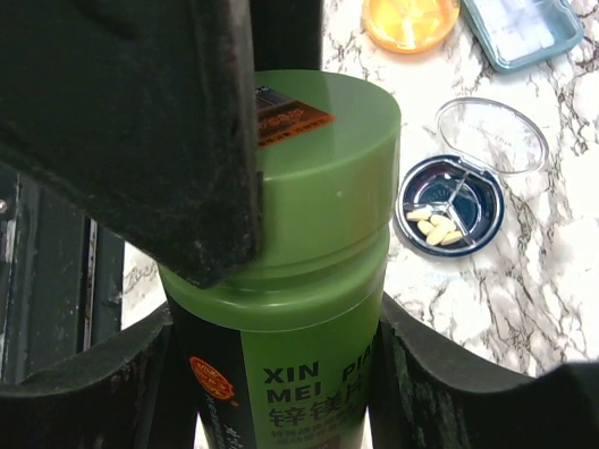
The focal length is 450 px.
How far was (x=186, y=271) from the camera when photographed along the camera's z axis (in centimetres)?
6.2

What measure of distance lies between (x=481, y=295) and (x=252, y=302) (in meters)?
0.276

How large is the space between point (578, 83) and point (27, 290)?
46.2cm

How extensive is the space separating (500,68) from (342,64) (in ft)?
0.401

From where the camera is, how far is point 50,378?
0.073 meters

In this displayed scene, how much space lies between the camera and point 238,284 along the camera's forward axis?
0.072m

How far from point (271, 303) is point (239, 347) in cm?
1.3

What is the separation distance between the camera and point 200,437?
1.036 feet

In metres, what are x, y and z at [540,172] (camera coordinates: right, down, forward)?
(0.177, -0.038, 0.324)

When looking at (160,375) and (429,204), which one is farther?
(429,204)

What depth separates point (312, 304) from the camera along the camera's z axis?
0.075 metres

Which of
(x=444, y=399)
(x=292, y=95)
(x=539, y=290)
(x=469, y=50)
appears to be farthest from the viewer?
(x=469, y=50)

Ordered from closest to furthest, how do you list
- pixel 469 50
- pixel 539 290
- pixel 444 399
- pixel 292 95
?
pixel 444 399
pixel 292 95
pixel 539 290
pixel 469 50

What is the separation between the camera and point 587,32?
13.52 inches

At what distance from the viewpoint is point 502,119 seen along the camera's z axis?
1.106 feet

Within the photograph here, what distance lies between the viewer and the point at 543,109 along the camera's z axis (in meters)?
0.334

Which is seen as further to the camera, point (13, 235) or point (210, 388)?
point (13, 235)

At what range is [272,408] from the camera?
0.303 ft

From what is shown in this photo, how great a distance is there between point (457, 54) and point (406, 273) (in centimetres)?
18.0

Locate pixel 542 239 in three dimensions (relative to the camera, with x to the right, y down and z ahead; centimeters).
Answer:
(17.3, 1.1, 31.3)

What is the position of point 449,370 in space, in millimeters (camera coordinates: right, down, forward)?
(26, 25, 75)

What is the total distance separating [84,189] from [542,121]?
357mm

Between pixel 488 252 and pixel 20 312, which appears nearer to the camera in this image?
pixel 488 252
